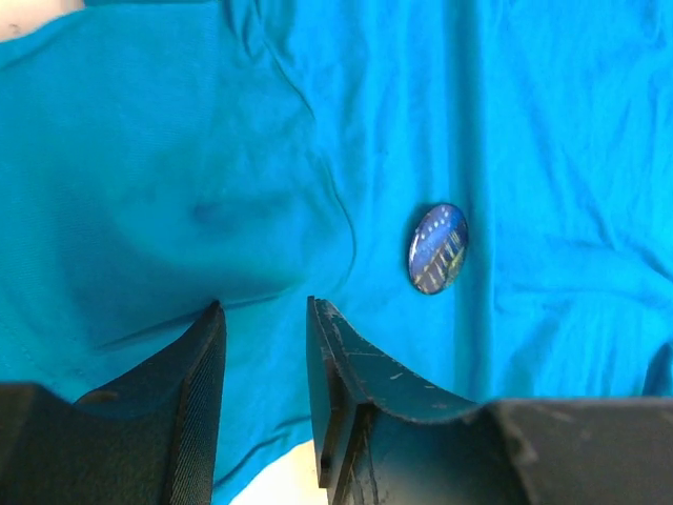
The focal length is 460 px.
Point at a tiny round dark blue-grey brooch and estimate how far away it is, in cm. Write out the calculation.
Location: (439, 246)
Opposite edges: (425, 292), (451, 206)
Span in the image = √((451 - 425)² + (292 - 206)²) = 90 px
Real span ≈ 4.3 cm
Distance = focal length × real span / span in the image = 460 × 4.3 / 90 = 22.0 cm
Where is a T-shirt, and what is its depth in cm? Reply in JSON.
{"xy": [131, 165], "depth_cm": 13.7}
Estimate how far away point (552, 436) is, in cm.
3.1
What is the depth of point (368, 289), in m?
0.20
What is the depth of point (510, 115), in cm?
23.4
